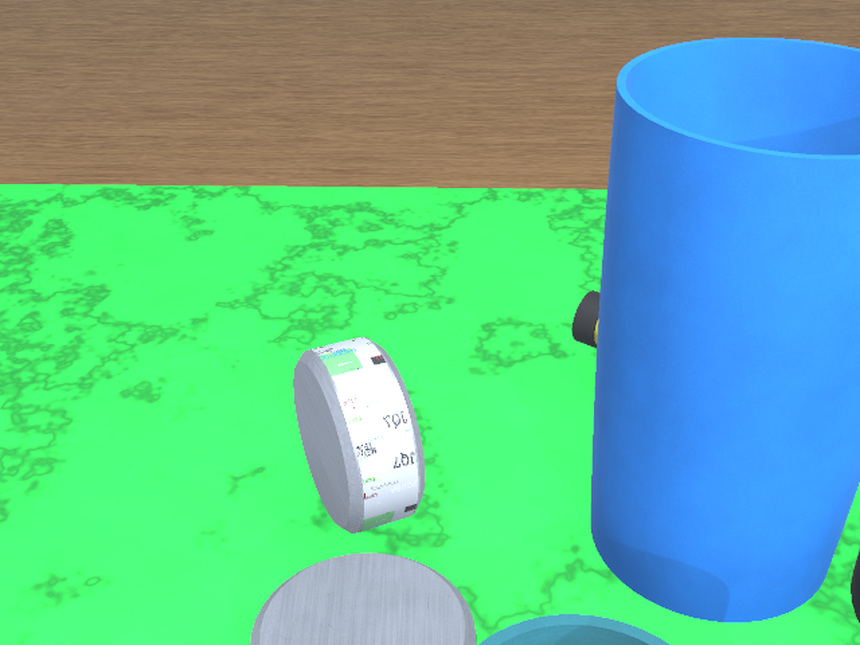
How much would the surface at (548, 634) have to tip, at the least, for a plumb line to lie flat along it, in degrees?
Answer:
6
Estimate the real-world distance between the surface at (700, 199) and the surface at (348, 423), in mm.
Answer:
174
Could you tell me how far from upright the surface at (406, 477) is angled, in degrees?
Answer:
7
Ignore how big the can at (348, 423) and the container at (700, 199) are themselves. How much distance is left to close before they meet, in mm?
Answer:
74
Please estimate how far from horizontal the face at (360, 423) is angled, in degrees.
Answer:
45
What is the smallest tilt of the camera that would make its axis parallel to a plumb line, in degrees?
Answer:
57
